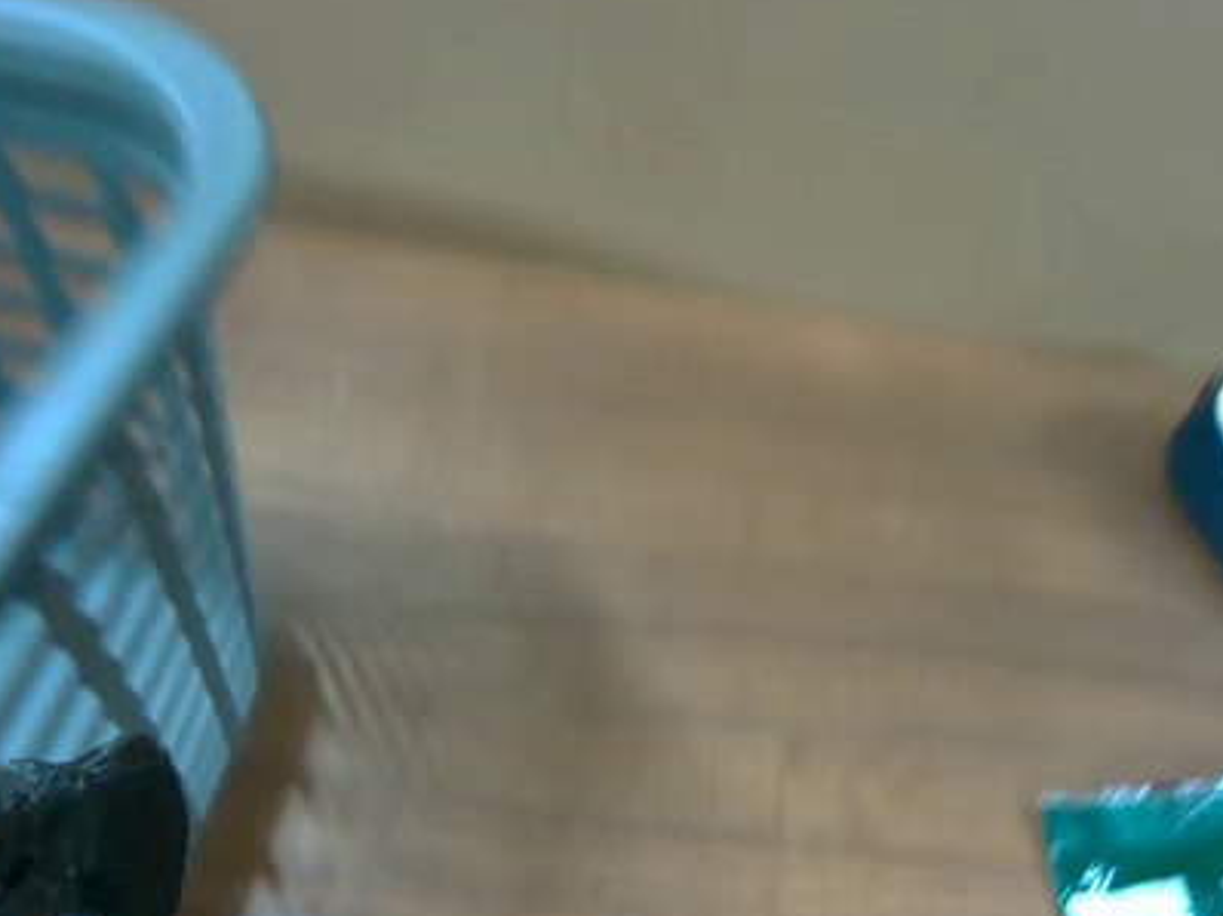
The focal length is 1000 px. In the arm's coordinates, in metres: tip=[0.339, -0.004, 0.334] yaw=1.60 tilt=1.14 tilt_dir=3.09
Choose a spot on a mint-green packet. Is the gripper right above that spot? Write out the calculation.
Mint-green packet: pixel (1193, 911)
Going straight down, the gripper lands: below the picture
Error right in the picture ~ 0.042 m
Error up in the picture ~ -0.010 m (measured parallel to the ground, though from here the point appears above the landing spot)
Picture right, in the arm's axes = (cos(yaw), sin(yaw)) = (cos(1.60), sin(1.60)) = (-0.029, 1.000)
Picture up, in the arm's axes = (-sin(yaw), cos(yaw)) = (-1.000, -0.029)
Move = error right * picture right + error up * picture up = 0.042 * (-0.029, 1.000) + (-0.010) * (-1.000, -0.029) = (0.009, 0.042) m
Goal = tip + move = (0.339, -0.004) + (0.009, 0.042) = (0.348, 0.038) m
Length of the move = sqrt(0.009**2 + 0.042**2) = 0.043 m
Lined up (within 0.02 m)? 0.043 >= 0.02, so no
